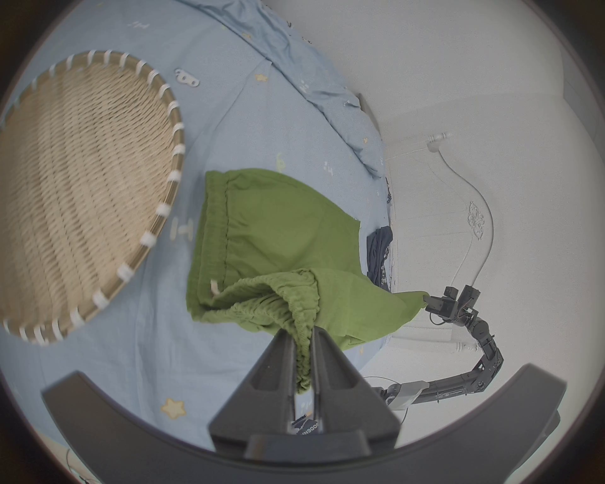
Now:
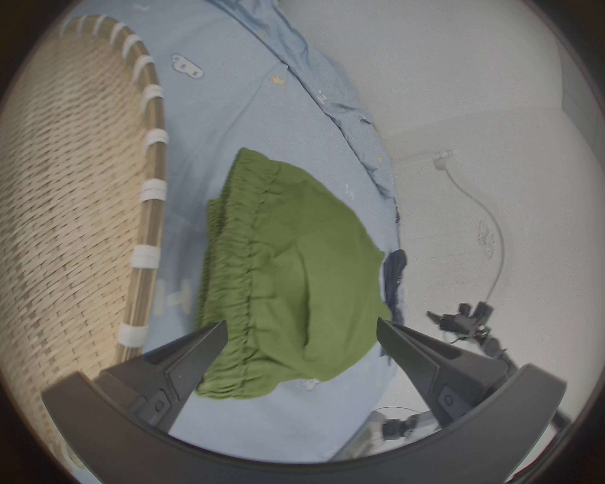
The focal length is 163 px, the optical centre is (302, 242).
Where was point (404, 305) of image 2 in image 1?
[393, 281]
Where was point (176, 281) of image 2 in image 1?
[185, 218]
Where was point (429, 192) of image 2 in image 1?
[421, 173]
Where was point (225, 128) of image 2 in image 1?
[217, 122]
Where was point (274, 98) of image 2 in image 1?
[257, 94]
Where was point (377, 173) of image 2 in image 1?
[363, 154]
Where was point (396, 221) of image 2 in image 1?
[387, 201]
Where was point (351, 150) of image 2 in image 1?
[335, 133]
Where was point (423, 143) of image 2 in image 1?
[418, 127]
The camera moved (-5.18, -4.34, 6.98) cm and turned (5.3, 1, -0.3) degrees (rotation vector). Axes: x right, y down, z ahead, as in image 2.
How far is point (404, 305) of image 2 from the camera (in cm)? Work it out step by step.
Same point in image 1: (393, 281)
Lens distortion: too large to triangulate
Depth by eye: about 82.8 cm
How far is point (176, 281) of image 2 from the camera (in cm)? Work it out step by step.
Same point in image 1: (185, 218)
Lens distortion: too large to triangulate
Depth by eye: about 10.4 cm
